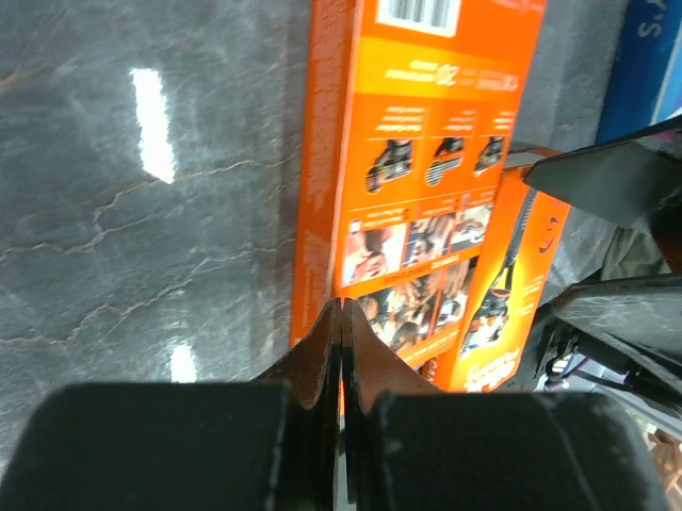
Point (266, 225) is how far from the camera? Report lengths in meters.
0.15
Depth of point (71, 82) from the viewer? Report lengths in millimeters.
98
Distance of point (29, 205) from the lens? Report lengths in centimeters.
10
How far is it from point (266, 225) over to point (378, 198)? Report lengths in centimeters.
4
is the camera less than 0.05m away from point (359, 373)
No
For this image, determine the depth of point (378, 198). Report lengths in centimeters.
15
